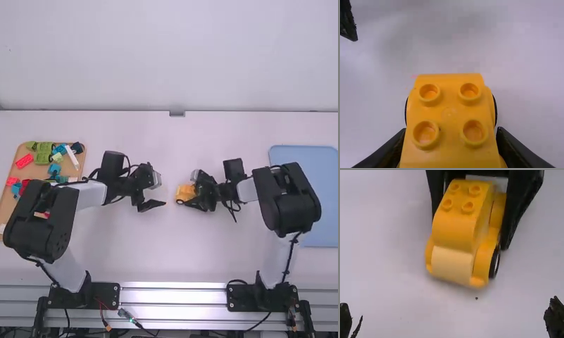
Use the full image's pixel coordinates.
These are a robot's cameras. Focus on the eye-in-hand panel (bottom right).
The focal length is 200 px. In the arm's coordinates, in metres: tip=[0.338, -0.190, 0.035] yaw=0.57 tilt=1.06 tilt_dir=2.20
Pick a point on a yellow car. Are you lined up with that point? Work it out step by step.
Yellow car: at (456, 231)
Spot straight below the gripper: (456, 337)
Gap right in the image ~ 0.006 m
Gap up in the image ~ 0.058 m
Image right, in the arm's axes = (cos(yaw), sin(yaw)) = (cos(0.57), sin(0.57)) = (0.842, 0.540)
Image up, in the arm's axes = (-sin(yaw), cos(yaw)) = (-0.540, 0.842)
Move = gap right * image right + gap up * image up = 0.006 * (0.842, 0.540) + 0.058 * (-0.540, 0.842) = (-0.026, 0.052) m
New position = tip + move = (0.338, -0.190) + (-0.026, 0.052) = (0.312, -0.138) m
Distance to move = sqrt((-0.026)**2 + 0.052**2) = 0.058 m
Lined up (within 0.02 m)? 0.058 >= 0.02, so no
